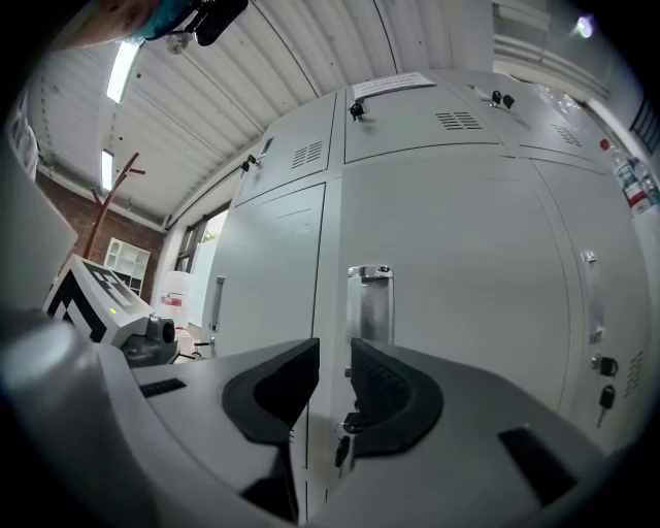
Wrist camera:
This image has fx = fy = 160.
The spot at pixel (447,274) is at a depth of 126 mm.
The distance from the spot at pixel (447,274) to the spot at pixel (207,298) is 411 mm.
The spot at pixel (207,298) sits 280 mm from the camera.
In the real scene, the spot at pixel (228,138) and the spot at pixel (392,197) are separated by 2217 mm, point to point.
The distance of the spot at pixel (211,236) from the spot at pixel (461,238) is about 2868 mm.
Measured from the camera, the farther of the spot at pixel (392,197) and the spot at pixel (461,238) is the spot at pixel (392,197).
Looking through the camera, the spot at pixel (311,318) is about 172 mm away.
From the camera, the spot at pixel (211,236) is more distant than the spot at pixel (228,138) by 768 mm.
